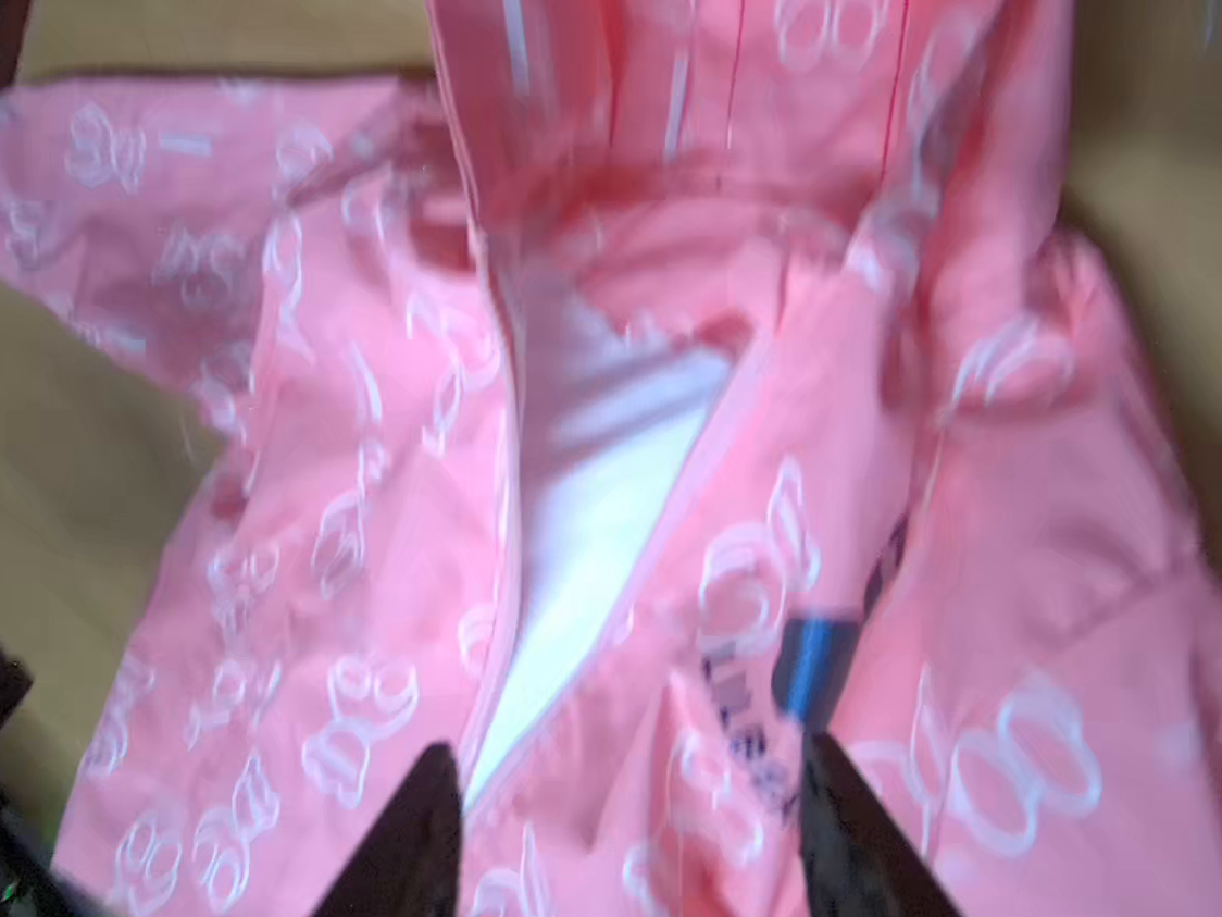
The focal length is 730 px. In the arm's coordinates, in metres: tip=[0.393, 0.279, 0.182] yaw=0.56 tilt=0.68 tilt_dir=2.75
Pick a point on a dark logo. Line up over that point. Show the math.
Dark logo: pixel (749, 730)
Where the gripper would land: (793, 580)
Offset right in the picture ~ -0.016 m
Offset up in the picture ~ -0.046 m
Picture right, in the arm's axes = (cos(yaw), sin(yaw)) = (cos(0.56), sin(0.56)) = (0.847, 0.531)
Picture up, in the arm's axes = (-sin(yaw), cos(yaw)) = (-0.531, 0.847)
Move = offset right * picture right + offset up * picture up = -0.016 * (0.847, 0.531) + (-0.046) * (-0.531, 0.847) = (0.011, -0.047) m
Goal = tip + move = (0.393, 0.279) + (0.011, -0.047) = (0.404, 0.232) m
Length of the move = sqrt(0.011**2 + (-0.047)**2) = 0.048 m
Already lined up (within 0.02 m)? 0.048 >= 0.02, so no
